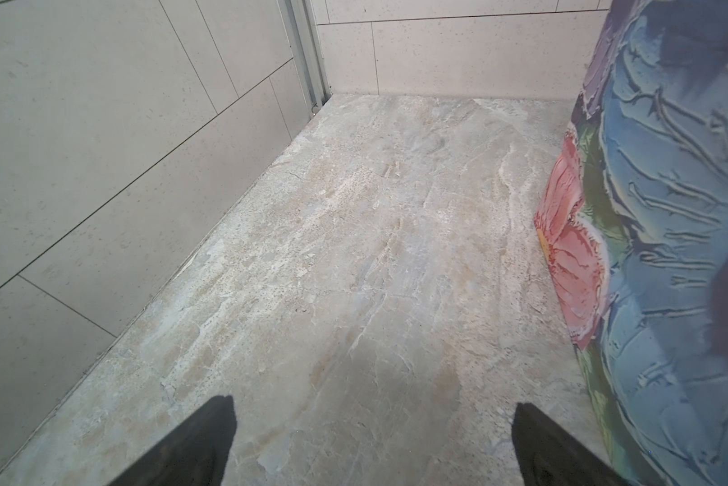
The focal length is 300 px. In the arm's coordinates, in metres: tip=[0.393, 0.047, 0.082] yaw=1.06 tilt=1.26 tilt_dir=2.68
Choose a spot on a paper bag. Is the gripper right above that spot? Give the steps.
Paper bag: at (707, 230)
Spot straight below the gripper: (392, 467)
Gap right in the picture ~ 0.106 m
Gap up in the picture ~ 0.035 m
Picture right, in the arm's axes = (cos(yaw), sin(yaw)) = (cos(1.06), sin(1.06)) = (0.489, 0.872)
Picture up, in the arm's axes = (-sin(yaw), cos(yaw)) = (-0.872, 0.489)
Move = gap right * picture right + gap up * picture up = 0.106 * (0.489, 0.872) + 0.035 * (-0.872, 0.489) = (0.021, 0.110) m
Target = tip + move = (0.393, 0.047) + (0.021, 0.110) = (0.414, 0.157) m
Distance to move = sqrt(0.021**2 + 0.110**2) = 0.112 m
Lined up (within 0.02 m)? 0.112 >= 0.02, so no
